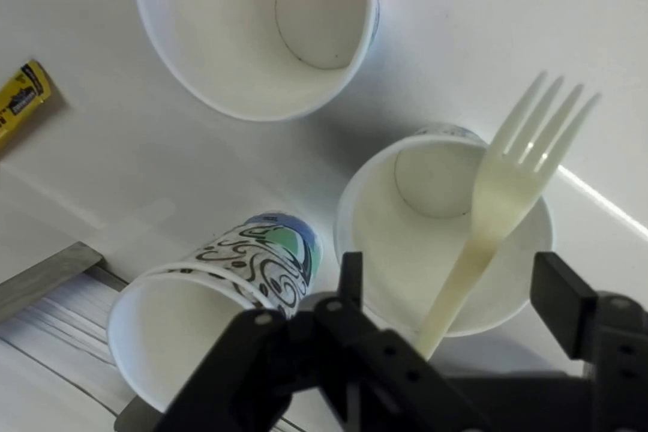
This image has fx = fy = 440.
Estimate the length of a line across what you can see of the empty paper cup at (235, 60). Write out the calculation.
Real span ≈ 7.5 cm
Opposite edges: (162, 60), (362, 60)
Span in pixels = 362 - 162 = 200 px
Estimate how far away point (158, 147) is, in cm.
30.7
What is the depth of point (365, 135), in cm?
28.2
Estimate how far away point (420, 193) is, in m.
0.283
